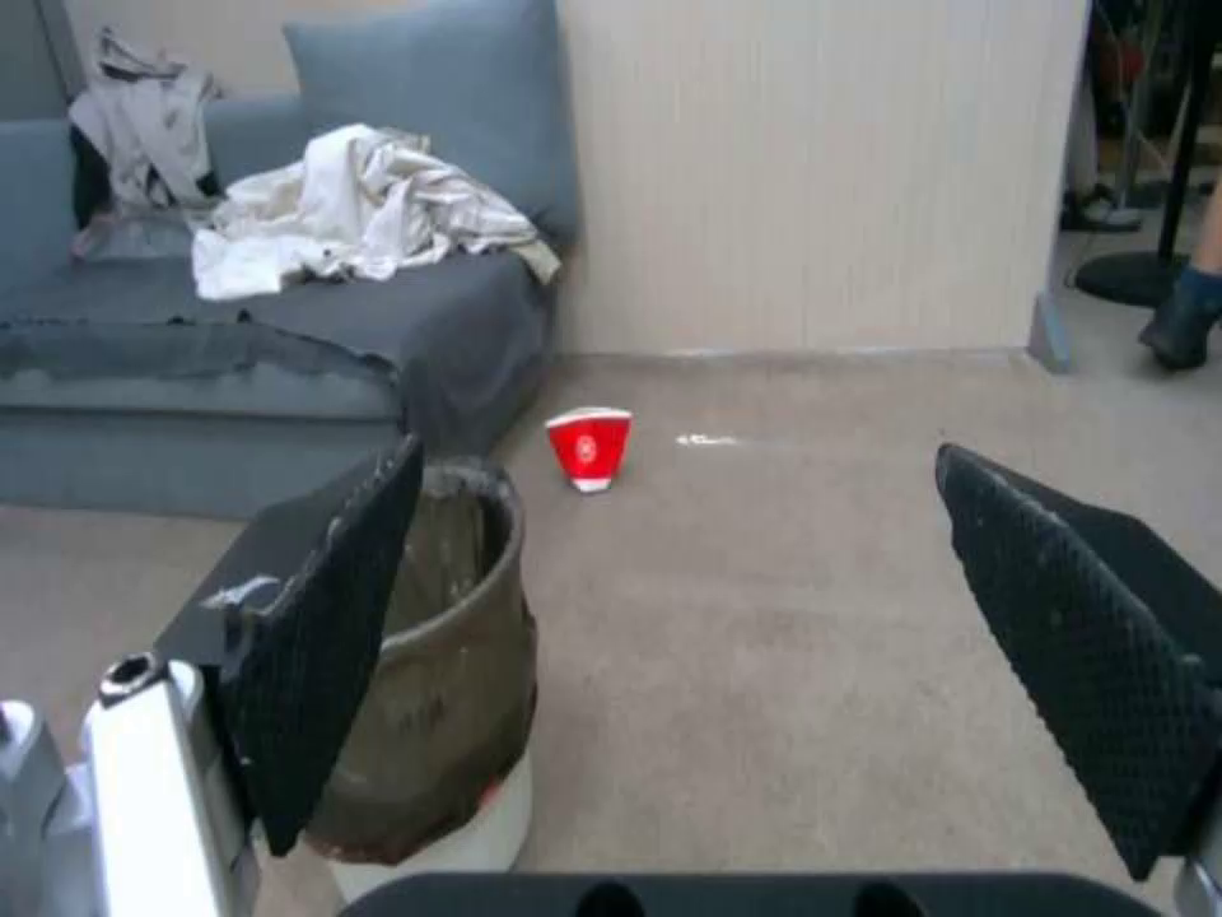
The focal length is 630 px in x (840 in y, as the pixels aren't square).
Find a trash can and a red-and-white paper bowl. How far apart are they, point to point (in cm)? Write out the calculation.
Trash can: at (434, 755), depth ≈ 47.3 cm
Red-and-white paper bowl: at (587, 437), depth ≈ 111.0 cm
Gap across the image ≈ 22.3 cm
Depth gap = 111.0 - 47.3 = 63.7 cm
Distance = √(gap across the image² + depth gap²) = √(22.3² + 63.7²) = 67.5 cm
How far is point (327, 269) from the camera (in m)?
1.168
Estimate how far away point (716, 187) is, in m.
1.494
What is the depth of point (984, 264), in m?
1.432
